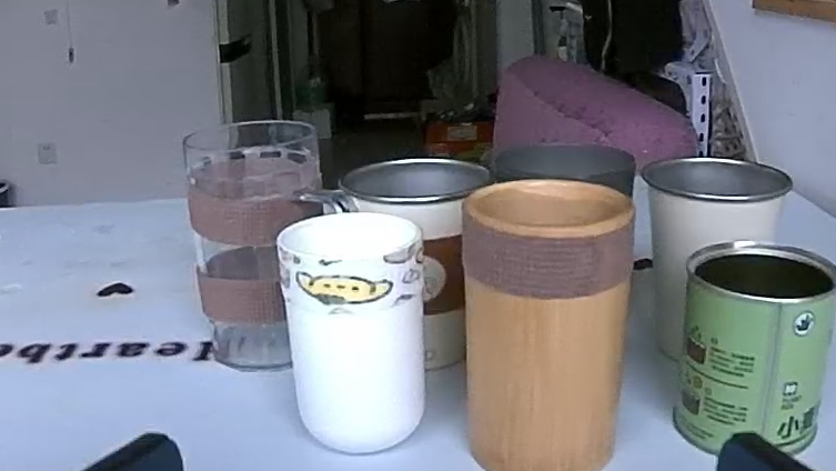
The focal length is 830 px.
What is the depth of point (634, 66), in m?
1.156
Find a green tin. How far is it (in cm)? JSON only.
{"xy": [768, 369], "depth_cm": 32.5}
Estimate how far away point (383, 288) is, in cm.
32.5
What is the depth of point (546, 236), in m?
0.295
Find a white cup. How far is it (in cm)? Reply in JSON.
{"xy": [349, 269], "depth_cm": 31.8}
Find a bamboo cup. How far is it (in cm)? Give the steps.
Position in the image: (546, 249)
Opposite edges: (466, 332), (624, 332)
Apparent size = 624 - 466 = 158 px
Actual size: about 6.2 cm
Distance = focal length * actual size / apparent size = 830 * 6.2 / 158 = 32.6 cm
